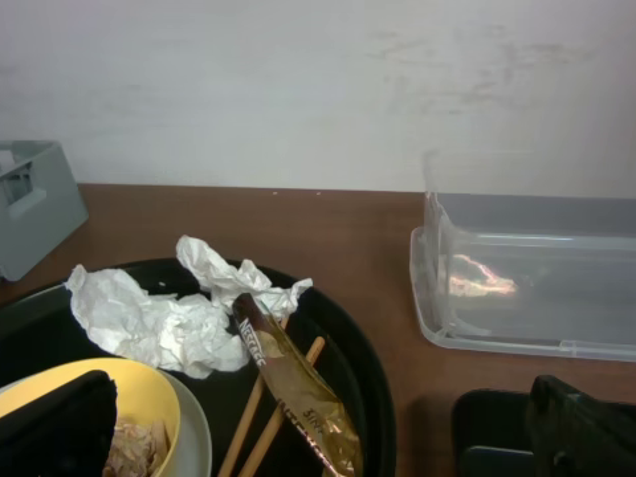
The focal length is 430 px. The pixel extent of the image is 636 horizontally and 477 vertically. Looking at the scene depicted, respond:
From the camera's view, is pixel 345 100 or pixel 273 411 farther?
pixel 345 100

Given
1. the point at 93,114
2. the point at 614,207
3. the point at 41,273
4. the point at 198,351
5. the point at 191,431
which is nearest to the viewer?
the point at 191,431

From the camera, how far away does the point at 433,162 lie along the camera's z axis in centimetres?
59.0

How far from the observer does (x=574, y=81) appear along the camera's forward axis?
51.8 centimetres

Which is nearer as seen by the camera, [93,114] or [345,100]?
[345,100]

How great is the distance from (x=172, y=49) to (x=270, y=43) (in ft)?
0.437

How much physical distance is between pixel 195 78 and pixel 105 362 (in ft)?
1.413

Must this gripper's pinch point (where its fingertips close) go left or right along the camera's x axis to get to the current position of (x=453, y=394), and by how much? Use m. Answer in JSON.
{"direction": "right", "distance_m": 0.097}

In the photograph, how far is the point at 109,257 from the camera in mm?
480

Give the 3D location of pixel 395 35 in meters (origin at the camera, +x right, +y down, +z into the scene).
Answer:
(0.094, -0.247, 0.520)

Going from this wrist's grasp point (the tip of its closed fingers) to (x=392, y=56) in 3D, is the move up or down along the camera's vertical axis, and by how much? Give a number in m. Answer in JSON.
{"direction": "up", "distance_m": 0.261}

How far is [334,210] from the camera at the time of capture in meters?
0.574

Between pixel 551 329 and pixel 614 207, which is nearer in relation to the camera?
pixel 551 329

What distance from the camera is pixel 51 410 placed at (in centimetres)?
7.4

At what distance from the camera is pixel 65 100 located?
61.9 centimetres

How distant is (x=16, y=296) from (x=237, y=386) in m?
0.267

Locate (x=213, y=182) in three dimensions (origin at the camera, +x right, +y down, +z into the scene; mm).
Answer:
(-158, -86, 653)

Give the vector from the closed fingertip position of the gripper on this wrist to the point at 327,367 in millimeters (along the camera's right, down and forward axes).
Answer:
(8, 62, 227)

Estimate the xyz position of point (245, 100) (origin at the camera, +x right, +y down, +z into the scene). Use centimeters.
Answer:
(-9.8, -18.8, 58.3)

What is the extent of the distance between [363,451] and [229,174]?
471 mm

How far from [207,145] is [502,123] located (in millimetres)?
407

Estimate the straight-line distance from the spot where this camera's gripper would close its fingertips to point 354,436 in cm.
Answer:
17.9

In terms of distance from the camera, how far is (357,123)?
1.902 ft

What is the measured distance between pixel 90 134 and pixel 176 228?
24.0 cm

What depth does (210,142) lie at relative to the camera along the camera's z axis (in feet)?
2.039

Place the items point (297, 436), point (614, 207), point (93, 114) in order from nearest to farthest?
point (297, 436), point (614, 207), point (93, 114)

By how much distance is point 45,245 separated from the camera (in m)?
0.484
